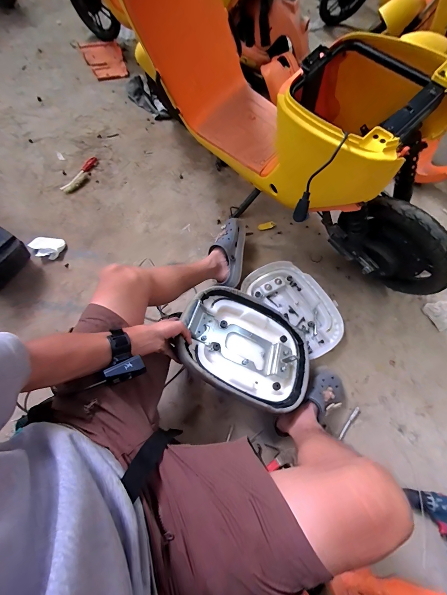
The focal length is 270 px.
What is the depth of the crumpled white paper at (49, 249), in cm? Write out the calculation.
Edge pixels: (26, 245), (65, 249)
Real span across the view ≈ 13.8 cm
Span in pixels = √((65 - 26)² + (249 - 245)²) = 39 px
Distance from the camera = focal length · real span / span in pixels = 270 · 13.8 / 39 = 95.5 cm
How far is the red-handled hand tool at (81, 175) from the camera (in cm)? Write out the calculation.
Edge pixels: (97, 159), (65, 193)
Real span across the view ≈ 20.2 cm
Span in pixels = √((97 - 65)² + (193 - 159)²) = 47 px
Distance from the camera = focal length · real span / span in pixels = 270 · 20.2 / 47 = 116.0 cm
